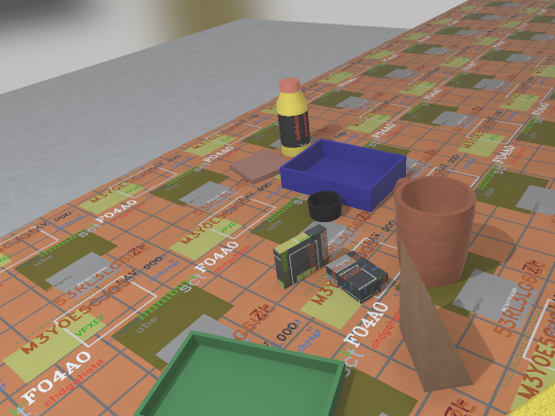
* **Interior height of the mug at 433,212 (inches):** 3.1
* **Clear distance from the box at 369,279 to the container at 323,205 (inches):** 3.2
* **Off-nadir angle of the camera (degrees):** 58
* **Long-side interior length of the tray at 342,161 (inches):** 5.0
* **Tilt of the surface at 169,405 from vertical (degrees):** 90
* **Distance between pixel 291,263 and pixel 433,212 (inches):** 6.0
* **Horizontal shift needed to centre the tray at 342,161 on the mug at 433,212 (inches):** 7.9
